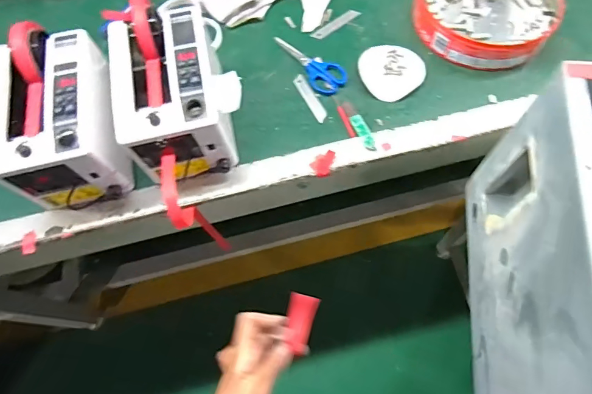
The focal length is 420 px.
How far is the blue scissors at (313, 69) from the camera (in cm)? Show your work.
Edges: (274, 39), (346, 72)
True size across the line of sight ≈ 14.3 cm
Size in pixels = √((346 - 274)² + (72 - 39)²) = 79 px
Distance from the camera = focal length × true size / size in pixels = 420 × 14.3 / 79 = 76.0 cm
